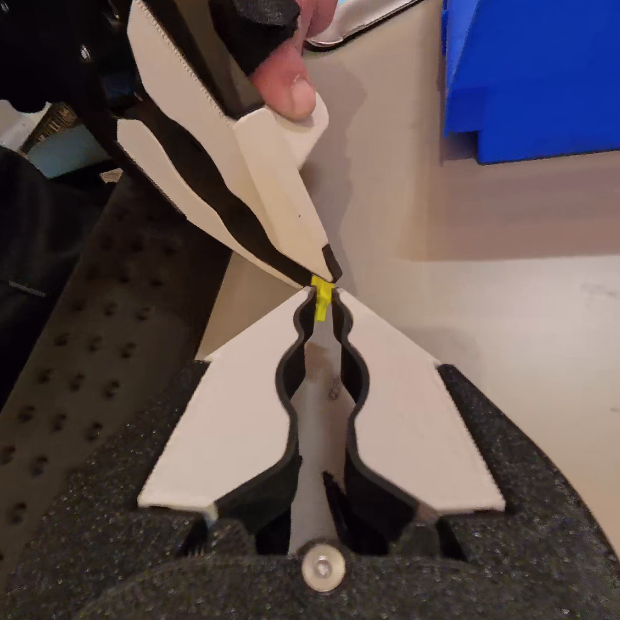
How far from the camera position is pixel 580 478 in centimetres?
13.1

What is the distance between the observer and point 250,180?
0.128 metres

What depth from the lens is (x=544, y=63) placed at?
0.482 feet

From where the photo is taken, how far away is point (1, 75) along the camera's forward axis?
31.3 cm

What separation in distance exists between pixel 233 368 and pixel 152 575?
49 mm

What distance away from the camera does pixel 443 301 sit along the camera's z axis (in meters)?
0.178

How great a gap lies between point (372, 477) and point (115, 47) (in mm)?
158

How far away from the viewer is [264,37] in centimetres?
12.2

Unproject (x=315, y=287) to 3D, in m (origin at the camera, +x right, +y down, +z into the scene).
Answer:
(0.002, -0.008, 0.141)

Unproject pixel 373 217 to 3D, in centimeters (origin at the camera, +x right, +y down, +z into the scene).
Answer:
(3.7, -5.2, 21.2)

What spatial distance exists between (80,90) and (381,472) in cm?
17.6

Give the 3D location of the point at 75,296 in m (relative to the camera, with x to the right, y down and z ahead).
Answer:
(-0.140, -0.007, 0.229)

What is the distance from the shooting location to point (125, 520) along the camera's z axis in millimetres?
60

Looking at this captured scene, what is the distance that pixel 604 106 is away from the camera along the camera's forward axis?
0.161 metres

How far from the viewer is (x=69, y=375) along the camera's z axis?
0.204 m

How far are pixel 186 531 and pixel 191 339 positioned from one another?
0.513ft

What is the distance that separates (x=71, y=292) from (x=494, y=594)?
0.840ft
